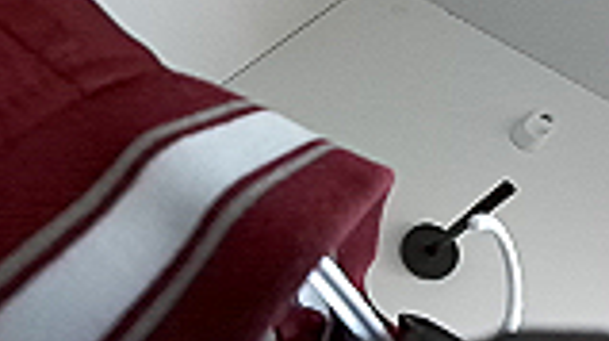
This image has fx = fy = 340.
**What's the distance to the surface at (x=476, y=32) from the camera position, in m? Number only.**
0.365

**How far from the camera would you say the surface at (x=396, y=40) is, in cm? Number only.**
36.4

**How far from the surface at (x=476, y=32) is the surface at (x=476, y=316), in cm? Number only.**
28.5

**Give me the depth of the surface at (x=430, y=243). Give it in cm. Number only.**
25.8

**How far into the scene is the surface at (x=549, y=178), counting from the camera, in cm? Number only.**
28.9

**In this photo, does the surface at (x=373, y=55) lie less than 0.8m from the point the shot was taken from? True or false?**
True.

